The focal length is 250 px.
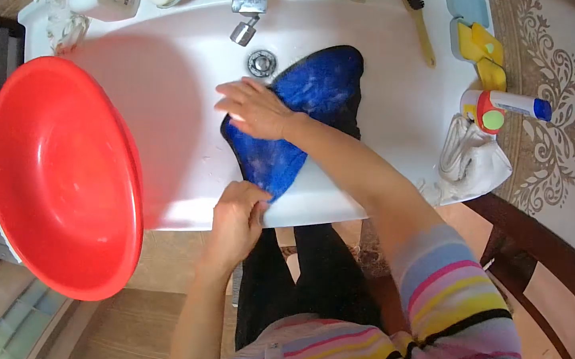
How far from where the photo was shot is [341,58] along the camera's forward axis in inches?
17.98

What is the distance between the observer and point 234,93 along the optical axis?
17.18 inches

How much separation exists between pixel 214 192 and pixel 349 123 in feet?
0.948

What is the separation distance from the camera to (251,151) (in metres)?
0.446

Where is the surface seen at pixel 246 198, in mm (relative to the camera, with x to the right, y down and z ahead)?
(-54, 25, 321)

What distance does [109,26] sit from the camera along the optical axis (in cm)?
27.0

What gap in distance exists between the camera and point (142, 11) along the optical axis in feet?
0.908

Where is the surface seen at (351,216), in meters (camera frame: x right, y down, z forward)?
(0.109, 0.062, 0.402)

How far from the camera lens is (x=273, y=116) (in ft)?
1.379

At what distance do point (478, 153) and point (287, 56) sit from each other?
41.1cm

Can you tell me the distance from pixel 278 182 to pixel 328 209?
0.302 feet

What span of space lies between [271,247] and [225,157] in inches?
19.52

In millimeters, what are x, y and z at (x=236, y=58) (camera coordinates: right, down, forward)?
(-101, -248, 450)

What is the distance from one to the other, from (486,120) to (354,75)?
28.1 cm

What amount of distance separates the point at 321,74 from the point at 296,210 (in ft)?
0.914

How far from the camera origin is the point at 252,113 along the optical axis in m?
0.424

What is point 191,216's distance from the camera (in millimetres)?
391

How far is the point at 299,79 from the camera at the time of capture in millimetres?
474
